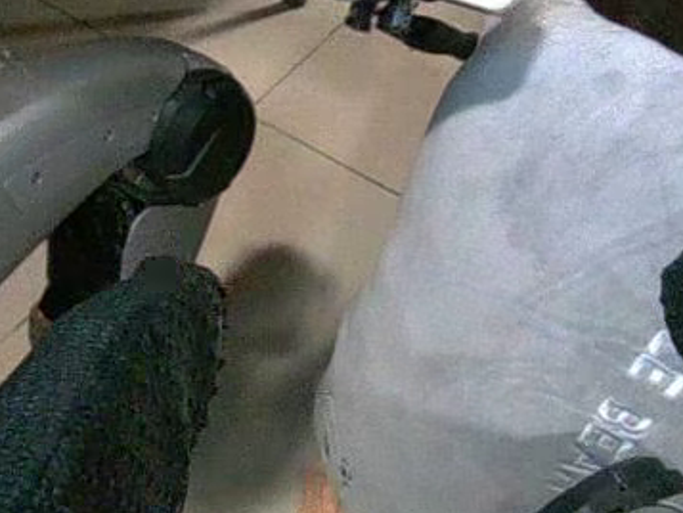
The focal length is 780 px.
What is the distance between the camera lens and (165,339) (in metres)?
0.086

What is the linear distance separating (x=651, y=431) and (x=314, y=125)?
571 millimetres

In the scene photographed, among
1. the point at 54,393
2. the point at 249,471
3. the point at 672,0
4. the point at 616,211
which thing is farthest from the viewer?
the point at 249,471

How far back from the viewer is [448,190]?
1.246ft

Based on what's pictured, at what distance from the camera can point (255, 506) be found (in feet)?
2.006

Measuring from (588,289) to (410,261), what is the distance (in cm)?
11.1

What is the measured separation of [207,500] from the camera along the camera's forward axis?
2.027 feet

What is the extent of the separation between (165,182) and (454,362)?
7.26 inches

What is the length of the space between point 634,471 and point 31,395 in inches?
10.54

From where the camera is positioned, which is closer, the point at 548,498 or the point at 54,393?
the point at 54,393

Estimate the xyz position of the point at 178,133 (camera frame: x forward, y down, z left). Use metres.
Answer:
(0.427, -0.067, 0.089)

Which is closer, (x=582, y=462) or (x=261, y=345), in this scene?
(x=582, y=462)

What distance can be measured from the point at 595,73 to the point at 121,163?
24.4 cm

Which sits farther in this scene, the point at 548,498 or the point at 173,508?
the point at 548,498

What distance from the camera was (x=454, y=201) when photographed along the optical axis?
37.6 centimetres

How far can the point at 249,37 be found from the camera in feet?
2.964

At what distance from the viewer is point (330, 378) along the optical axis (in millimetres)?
527

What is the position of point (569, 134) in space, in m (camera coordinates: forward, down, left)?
(0.322, -0.051, -0.095)

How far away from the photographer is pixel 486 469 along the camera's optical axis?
0.386m

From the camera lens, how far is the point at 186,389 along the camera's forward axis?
0.299ft

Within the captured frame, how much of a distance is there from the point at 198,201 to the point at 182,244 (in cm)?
3.3

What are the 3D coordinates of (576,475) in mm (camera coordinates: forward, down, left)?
(343, 97, -103)

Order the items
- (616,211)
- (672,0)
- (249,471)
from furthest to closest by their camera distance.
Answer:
(249,471) → (672,0) → (616,211)
